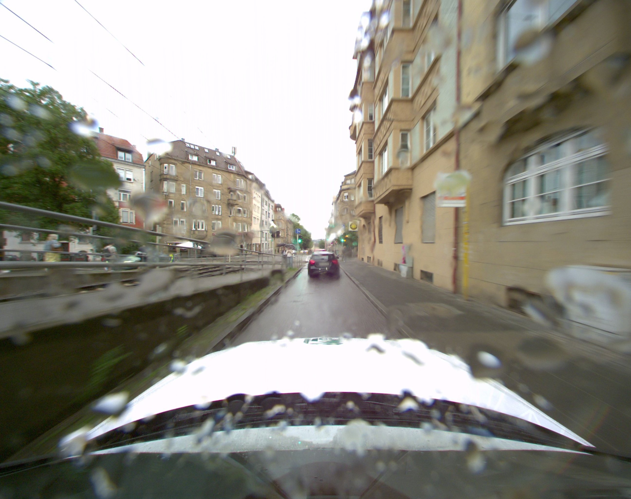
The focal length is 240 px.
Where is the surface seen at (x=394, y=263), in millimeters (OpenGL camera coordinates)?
(4433, -923, -14119)

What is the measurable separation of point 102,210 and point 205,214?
27742 mm

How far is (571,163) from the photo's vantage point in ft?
13.6

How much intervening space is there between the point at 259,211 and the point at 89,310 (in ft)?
230

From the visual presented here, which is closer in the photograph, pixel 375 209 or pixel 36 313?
pixel 36 313

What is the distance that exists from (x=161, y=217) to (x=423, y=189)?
4824cm

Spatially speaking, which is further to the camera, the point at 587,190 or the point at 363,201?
the point at 363,201

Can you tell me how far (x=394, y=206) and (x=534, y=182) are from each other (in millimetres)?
9042

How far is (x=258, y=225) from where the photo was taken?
68.9 metres

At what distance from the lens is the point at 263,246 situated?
245 feet

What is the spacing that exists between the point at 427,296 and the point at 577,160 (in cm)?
427

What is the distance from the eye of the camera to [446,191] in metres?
6.45

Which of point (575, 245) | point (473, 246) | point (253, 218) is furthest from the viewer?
point (253, 218)

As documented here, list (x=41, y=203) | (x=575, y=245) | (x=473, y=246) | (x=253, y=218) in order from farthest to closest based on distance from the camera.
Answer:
1. (x=253, y=218)
2. (x=41, y=203)
3. (x=473, y=246)
4. (x=575, y=245)

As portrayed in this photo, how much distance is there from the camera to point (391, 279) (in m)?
10.9

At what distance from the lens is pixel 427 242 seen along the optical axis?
9623mm

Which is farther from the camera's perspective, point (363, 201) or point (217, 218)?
point (217, 218)

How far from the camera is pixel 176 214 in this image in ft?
149

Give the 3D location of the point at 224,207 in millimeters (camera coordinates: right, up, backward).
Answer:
(-21072, 8765, -52203)

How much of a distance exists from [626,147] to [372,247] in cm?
1702

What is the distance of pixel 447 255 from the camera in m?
7.98

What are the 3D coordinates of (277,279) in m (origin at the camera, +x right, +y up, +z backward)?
(-1.99, -1.44, -11.13)

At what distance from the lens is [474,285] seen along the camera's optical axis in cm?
654
